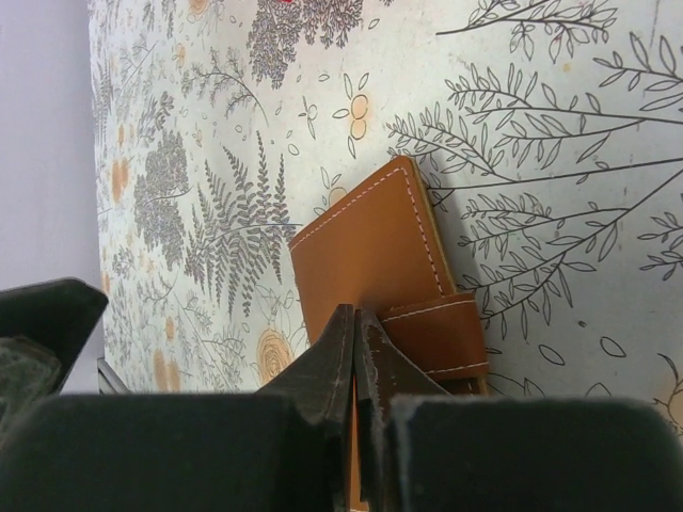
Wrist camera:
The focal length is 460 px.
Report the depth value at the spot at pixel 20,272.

Roughly 58.9 cm

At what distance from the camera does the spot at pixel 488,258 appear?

Roughly 12.9 cm

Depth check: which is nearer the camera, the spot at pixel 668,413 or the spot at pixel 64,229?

The spot at pixel 668,413

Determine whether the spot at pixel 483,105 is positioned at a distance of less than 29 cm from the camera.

Yes

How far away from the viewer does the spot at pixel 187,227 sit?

Roughly 32.6 cm

